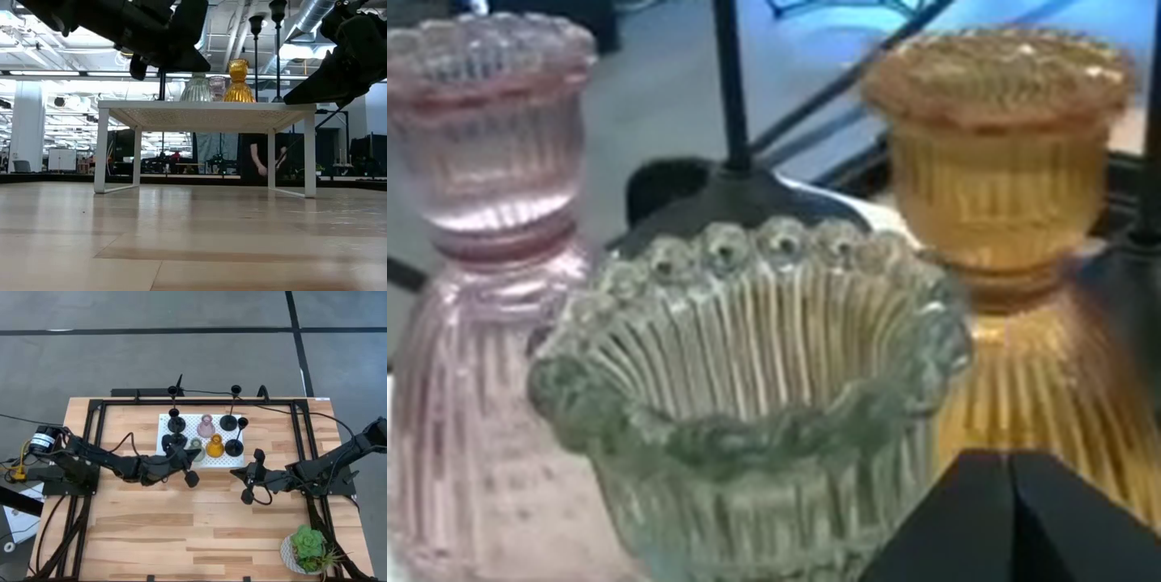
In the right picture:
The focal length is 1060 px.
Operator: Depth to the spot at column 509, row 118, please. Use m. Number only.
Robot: 0.18
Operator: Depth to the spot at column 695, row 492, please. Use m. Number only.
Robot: 0.10
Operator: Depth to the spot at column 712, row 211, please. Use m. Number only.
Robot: 0.29
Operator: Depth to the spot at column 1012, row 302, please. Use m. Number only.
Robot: 0.16
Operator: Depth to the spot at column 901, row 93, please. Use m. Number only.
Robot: 0.15
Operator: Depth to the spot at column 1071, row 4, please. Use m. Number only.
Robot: 3.80
